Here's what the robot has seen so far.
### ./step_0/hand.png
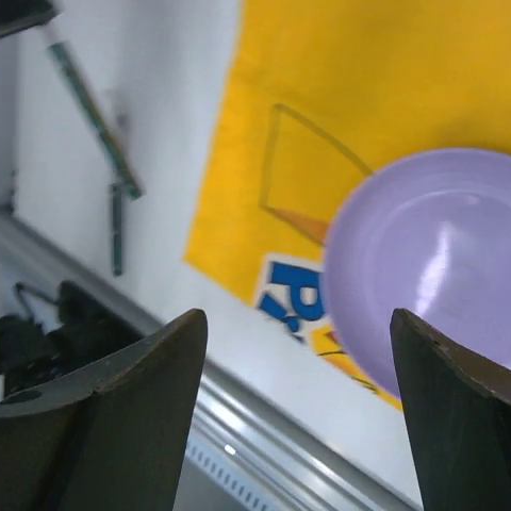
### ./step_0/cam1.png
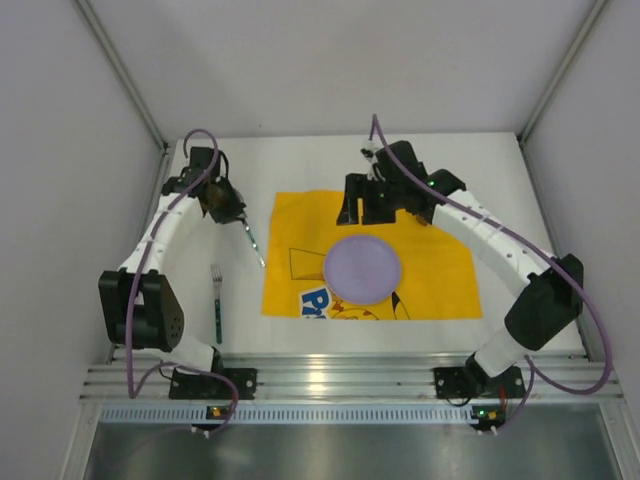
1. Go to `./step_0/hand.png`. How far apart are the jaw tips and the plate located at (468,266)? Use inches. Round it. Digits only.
8
